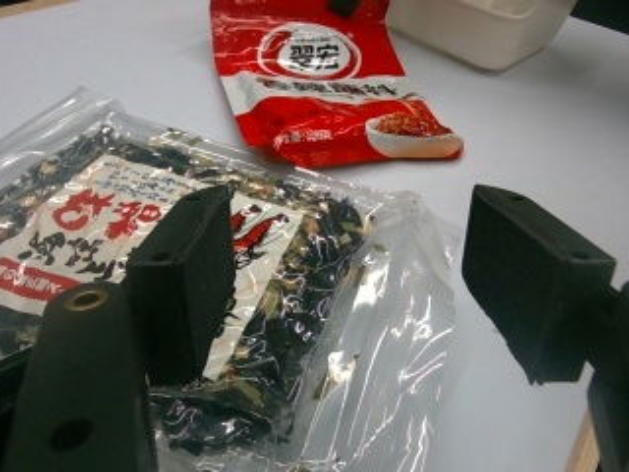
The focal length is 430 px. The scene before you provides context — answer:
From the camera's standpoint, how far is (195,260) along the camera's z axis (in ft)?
0.26

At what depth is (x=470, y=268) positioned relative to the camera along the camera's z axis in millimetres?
107

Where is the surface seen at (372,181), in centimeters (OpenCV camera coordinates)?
(3.6, -3.4, 26.5)

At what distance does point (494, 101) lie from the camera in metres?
0.35

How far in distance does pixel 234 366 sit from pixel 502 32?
0.34 meters

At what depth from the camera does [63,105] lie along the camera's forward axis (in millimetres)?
277

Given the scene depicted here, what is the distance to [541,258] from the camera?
8.1 centimetres

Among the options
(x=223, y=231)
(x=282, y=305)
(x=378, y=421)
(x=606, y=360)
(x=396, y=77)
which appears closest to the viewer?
(x=606, y=360)

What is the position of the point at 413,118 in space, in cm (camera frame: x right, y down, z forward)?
(6.7, -7.9, 28.6)

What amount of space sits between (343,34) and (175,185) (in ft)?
0.76

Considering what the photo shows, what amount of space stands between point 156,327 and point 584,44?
537mm

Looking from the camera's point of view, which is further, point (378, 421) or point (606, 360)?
point (378, 421)

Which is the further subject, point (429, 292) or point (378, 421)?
point (429, 292)

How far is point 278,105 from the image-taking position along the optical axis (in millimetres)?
278

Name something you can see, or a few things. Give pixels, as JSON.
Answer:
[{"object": "clear bag", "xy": [260, 280]}]

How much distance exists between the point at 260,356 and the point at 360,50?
0.29m

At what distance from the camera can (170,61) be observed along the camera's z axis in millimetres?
344

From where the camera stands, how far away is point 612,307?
75mm
